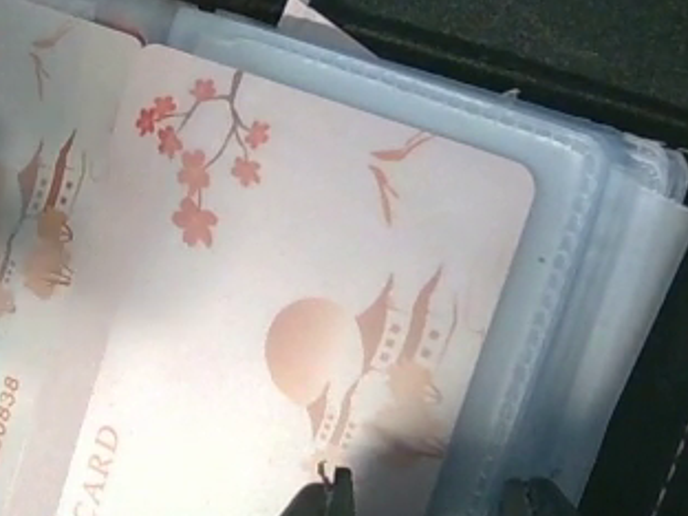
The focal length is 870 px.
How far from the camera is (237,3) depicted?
12.1 cm

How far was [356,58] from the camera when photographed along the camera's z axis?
0.103 m

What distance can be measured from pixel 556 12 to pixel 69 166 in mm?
67

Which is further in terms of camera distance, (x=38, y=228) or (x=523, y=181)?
(x=38, y=228)

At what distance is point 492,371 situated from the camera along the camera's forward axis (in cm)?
9.1

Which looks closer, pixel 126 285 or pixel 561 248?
pixel 561 248

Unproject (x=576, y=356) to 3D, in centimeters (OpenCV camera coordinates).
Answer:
(2.5, 1.0, 9.1)

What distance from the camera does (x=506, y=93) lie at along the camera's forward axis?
0.102 meters

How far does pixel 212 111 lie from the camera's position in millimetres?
107

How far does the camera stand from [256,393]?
0.340ft

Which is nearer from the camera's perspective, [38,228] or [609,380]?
[609,380]

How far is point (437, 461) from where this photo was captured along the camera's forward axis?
0.307ft

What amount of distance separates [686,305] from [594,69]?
0.096ft

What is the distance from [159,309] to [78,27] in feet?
0.135

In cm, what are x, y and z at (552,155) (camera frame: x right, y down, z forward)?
(2.2, -1.1, 8.9)

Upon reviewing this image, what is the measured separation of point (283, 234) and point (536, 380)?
0.111 feet

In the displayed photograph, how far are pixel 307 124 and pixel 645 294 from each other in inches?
1.67

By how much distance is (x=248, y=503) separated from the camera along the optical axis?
104 mm

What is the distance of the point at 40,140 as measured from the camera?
0.400ft

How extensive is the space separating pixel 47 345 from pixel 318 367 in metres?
0.042

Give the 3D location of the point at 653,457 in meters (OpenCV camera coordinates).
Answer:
(0.035, 0.023, 0.096)
